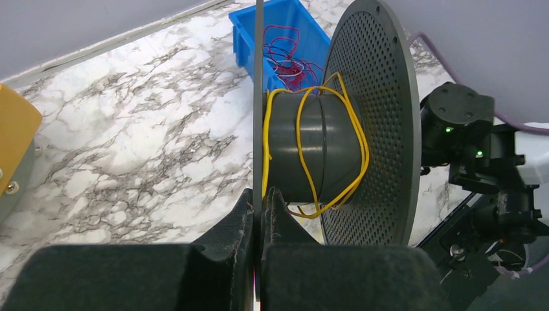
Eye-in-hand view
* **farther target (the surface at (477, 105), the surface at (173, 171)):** The surface at (173, 171)
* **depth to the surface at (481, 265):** 52 cm
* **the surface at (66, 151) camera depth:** 51 cm
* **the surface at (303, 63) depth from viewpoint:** 62 cm
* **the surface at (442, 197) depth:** 57 cm
